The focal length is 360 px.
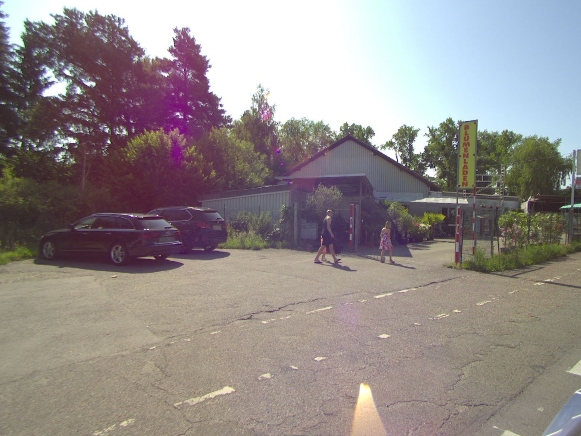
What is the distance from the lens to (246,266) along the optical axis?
35.7ft

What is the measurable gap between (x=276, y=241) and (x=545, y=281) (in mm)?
10970

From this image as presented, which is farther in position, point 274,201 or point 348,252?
point 274,201

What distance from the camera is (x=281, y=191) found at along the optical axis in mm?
19323

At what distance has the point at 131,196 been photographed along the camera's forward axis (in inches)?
755

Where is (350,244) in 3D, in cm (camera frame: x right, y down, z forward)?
(237, 101, 1403)

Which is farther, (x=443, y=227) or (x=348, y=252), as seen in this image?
(x=443, y=227)

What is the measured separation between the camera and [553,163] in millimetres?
45932

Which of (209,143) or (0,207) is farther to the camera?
(209,143)

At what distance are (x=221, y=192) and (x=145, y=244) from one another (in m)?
10.3

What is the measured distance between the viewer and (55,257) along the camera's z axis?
1151 cm

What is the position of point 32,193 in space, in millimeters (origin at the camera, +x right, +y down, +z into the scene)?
(-10009, -936, 14233)

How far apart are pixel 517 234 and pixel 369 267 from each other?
7.91 meters

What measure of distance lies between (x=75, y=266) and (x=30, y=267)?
1.23 meters

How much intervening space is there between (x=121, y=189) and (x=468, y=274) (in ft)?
52.6

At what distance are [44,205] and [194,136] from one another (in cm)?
1643

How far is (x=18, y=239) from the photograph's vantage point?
12806 mm

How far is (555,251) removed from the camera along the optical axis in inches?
562

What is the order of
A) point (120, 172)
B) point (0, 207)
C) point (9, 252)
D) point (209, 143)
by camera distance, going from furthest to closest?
1. point (209, 143)
2. point (120, 172)
3. point (0, 207)
4. point (9, 252)

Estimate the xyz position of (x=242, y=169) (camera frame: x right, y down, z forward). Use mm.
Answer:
(-3373, -3307, 25473)

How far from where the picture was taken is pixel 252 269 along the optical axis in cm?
1026

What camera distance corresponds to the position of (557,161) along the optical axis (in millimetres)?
45789

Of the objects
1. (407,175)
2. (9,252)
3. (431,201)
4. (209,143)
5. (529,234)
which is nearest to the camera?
(9,252)
